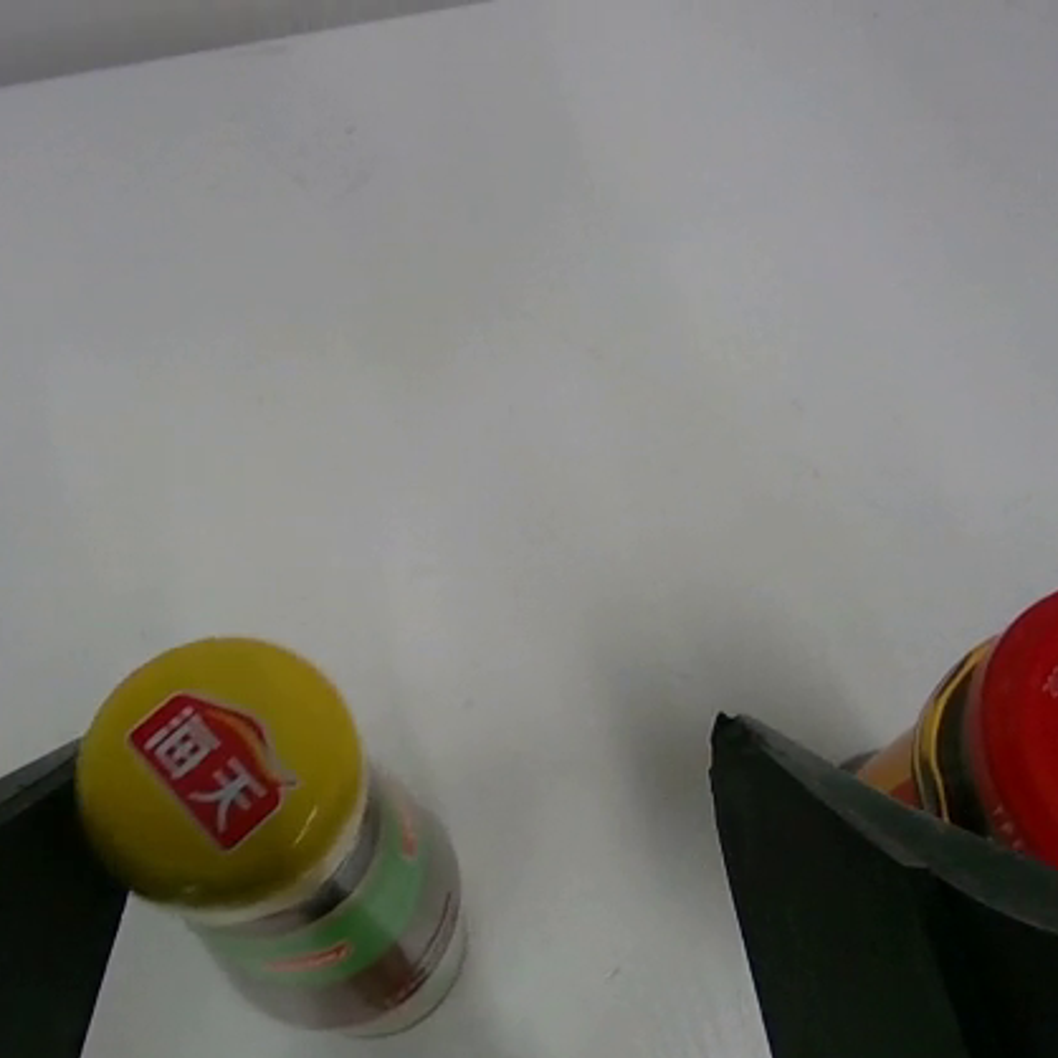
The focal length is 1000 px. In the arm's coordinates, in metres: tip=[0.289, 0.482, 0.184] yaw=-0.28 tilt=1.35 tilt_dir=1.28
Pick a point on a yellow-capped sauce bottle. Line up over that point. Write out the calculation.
Yellow-capped sauce bottle: at (236, 803)
Going straight down, the gripper lands at: (442, 924)
Offset right in the image ≈ -0.020 m
Offset up in the image ≈ -0.019 m, ignoring height (the point only appears above the landing spot because of the viewpoint)
Image right, in the arm's axes = (cos(yaw), sin(yaw)) = (cos(-0.28), sin(-0.28)) = (0.961, -0.276)
Image up, in the arm's axes = (-sin(yaw), cos(yaw)) = (0.276, 0.961)
Move = offset right × image right + offset up × image up = -0.020 × (0.961, -0.276) + (-0.019) × (0.276, 0.961) = (-0.024, -0.013) m
New position = tip + move = (0.289, 0.482) + (-0.024, -0.013) = (0.265, 0.469) m
Length of the move = √((-0.024)² + (-0.013)²) = 0.027 m
Lined up to begin with (within 0.02 m)? 0.027 ≥ 0.02, so no
